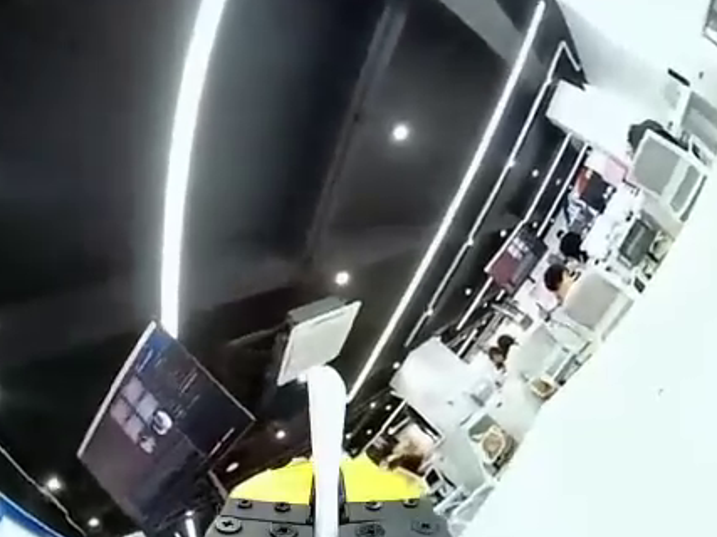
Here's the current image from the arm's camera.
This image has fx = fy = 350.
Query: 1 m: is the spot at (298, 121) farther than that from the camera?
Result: yes
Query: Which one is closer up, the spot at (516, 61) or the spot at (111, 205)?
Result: the spot at (111, 205)
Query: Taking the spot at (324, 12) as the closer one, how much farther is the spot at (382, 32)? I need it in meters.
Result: 0.36 m
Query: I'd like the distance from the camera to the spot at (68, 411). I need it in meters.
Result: 2.13 m
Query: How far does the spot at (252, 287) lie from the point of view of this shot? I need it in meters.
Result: 3.05 m
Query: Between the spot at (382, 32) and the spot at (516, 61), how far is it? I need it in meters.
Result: 2.03 m
